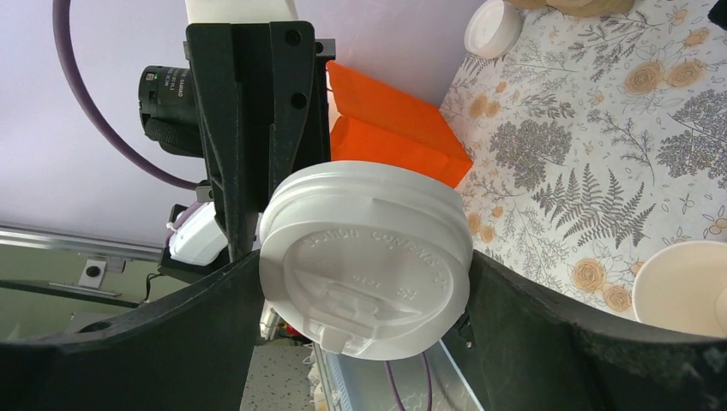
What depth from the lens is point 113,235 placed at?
770 mm

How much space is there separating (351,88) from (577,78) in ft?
1.122

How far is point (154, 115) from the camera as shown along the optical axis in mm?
259

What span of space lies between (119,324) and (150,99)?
232 millimetres

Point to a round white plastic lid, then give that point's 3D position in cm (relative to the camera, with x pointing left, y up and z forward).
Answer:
(369, 248), at (-0.1, -1.2, 11.3)

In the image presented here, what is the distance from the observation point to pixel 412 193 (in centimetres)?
10.9

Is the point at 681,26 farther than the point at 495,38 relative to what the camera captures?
No

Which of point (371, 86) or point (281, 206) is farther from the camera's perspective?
point (371, 86)

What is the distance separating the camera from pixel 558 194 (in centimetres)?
49.4

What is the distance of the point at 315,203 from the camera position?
11.0cm

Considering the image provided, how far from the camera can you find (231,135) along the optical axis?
0.168 m

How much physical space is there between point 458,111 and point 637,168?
36.9 cm

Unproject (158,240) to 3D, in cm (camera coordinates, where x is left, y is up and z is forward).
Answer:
(45.5, -6.6, 80.2)

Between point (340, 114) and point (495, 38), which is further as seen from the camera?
point (495, 38)

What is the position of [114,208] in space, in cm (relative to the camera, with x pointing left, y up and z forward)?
(51.1, 0.3, 74.3)

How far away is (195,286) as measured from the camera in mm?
102

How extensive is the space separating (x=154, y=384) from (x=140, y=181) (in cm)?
78.1

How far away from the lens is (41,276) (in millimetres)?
744
